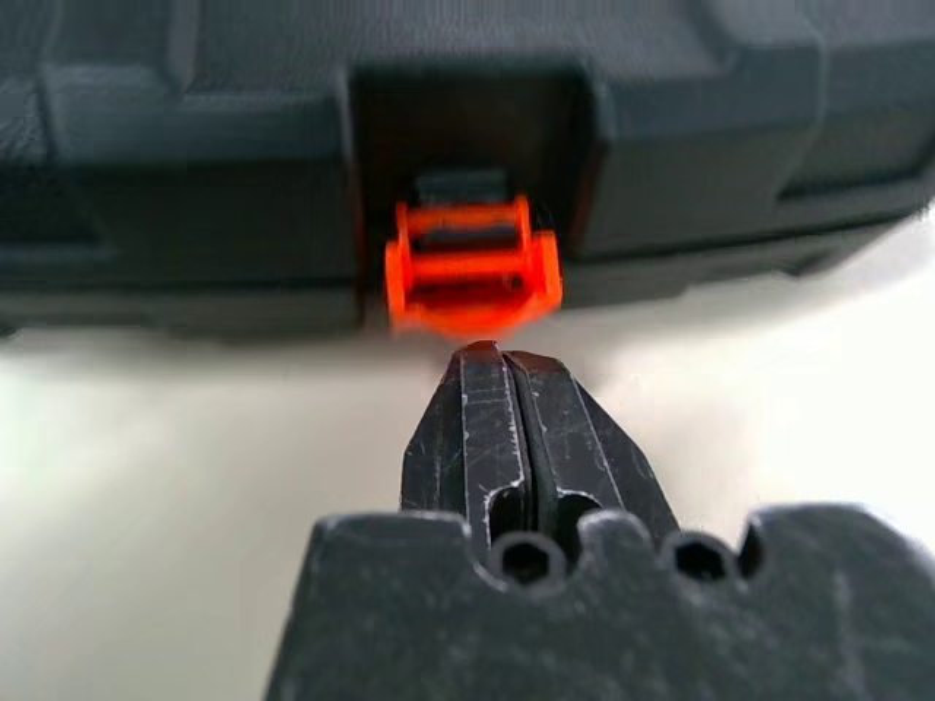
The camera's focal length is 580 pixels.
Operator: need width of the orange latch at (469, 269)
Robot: 2.8 cm
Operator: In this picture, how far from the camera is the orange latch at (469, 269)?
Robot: Its depth is about 9.5 cm.
